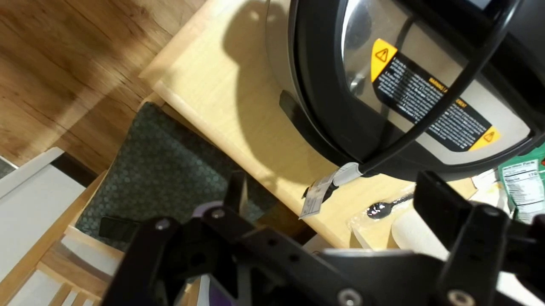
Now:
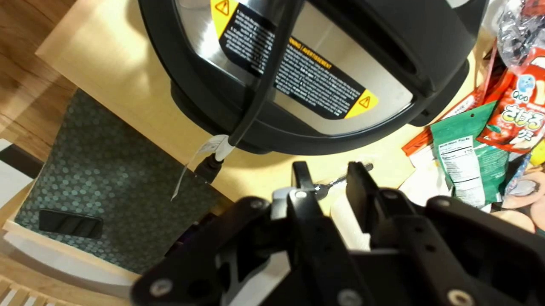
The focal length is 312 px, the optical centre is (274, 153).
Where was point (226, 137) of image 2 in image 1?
[356, 164]
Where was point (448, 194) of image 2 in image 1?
[510, 215]
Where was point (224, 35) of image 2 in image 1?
[378, 78]
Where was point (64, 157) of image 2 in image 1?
[127, 167]
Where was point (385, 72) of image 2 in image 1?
[512, 111]
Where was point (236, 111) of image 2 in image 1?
[374, 143]
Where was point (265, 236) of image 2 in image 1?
on the gripper
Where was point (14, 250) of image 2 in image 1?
[71, 254]
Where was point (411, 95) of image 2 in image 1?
[529, 131]
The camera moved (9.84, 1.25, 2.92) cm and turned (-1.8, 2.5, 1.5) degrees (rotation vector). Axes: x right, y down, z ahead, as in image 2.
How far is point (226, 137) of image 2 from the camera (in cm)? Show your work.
Same point in image 1: (356, 164)
Lens distortion: small
Without the rotation = (356, 164) rotated by (1.8, -2.5, -1.5) degrees = (342, 152)
Disparity in x = 342 − 226 = 116 px
Pixels from centre = 342 − 274 = 68 px
Depth = (focal length × move right − pixels from centre × move ahead) ÷ disparity = (312 × 9.84 − 68 × 2.92) ÷ 116 = (3070.08 − 198.56) ÷ 116 = 2871.52 ÷ 116 = 24.8 cm
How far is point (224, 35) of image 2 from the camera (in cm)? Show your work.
Same point in image 1: (378, 78)
Lens distortion: small
Without the rotation = (378, 78) rotated by (1.8, -2.5, -1.5) degrees = (362, 66)
Disparity in x = 362 − 224 = 138 px
Pixels from centre = 362 − 274 = 88 px
Depth = (focal length × move right − pixels from centre × move ahead) ÷ disparity = (312 × 9.84 − 88 × 2.92) ÷ 138 = (3070.08 − 256.96) ÷ 138 = 2813.12 ÷ 138 = 20.4 cm
